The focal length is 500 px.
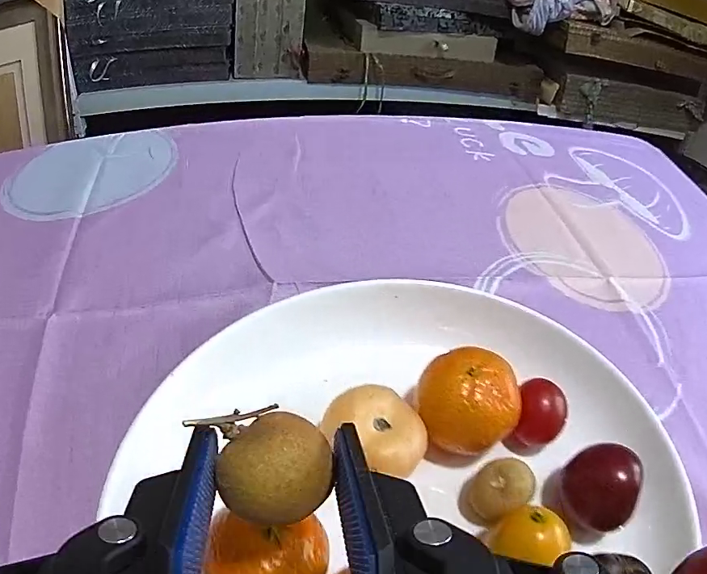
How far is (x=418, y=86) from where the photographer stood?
3.774 feet

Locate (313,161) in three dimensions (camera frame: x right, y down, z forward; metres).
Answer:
(-0.033, -0.109, 0.419)

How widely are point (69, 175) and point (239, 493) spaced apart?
1.258 feet

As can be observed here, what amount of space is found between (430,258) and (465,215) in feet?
0.217

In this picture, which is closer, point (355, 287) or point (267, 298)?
point (355, 287)

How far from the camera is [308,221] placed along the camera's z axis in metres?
0.354

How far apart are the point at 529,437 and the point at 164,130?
41.7cm

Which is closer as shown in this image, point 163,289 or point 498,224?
point 163,289

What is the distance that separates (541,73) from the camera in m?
1.177

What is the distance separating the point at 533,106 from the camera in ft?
4.054

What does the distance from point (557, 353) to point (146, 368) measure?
0.220 m

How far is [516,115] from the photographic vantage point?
4.135 ft

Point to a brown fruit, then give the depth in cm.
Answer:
[275, 469], 10.7 cm

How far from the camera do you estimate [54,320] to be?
26.3 centimetres

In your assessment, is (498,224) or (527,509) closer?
(527,509)

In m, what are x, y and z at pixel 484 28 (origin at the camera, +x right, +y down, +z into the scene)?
(0.344, -0.636, 1.088)

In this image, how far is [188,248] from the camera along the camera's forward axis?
32.2 centimetres

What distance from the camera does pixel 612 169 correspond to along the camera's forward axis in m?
0.493
